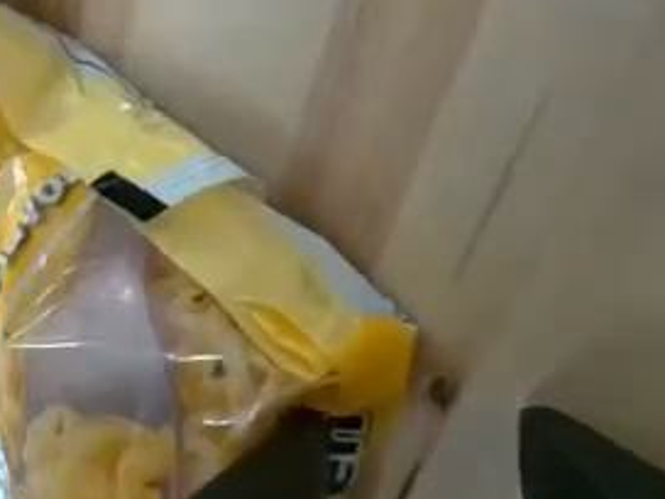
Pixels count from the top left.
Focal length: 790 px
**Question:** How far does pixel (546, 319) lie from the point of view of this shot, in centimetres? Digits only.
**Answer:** 9.6

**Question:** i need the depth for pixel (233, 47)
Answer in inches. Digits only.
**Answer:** 4.5

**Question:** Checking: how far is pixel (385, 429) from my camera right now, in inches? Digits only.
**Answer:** 4.5

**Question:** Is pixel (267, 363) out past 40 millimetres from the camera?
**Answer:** yes

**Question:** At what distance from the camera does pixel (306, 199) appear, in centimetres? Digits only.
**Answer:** 11.4

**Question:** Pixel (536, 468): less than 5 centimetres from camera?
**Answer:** no

